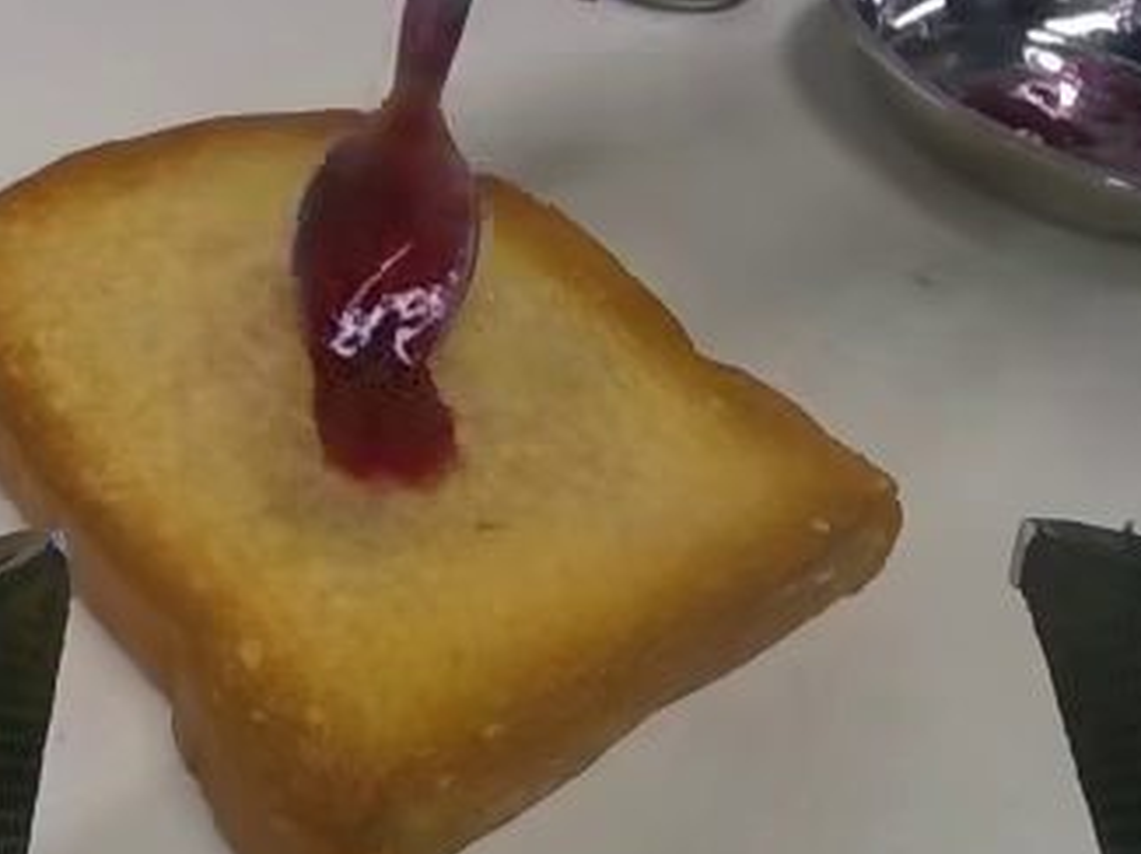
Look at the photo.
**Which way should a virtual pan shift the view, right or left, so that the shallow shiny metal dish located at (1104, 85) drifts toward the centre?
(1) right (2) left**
(1) right

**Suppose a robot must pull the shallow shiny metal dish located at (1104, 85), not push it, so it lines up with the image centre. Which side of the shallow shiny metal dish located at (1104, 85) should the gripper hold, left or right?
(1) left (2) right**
(1) left

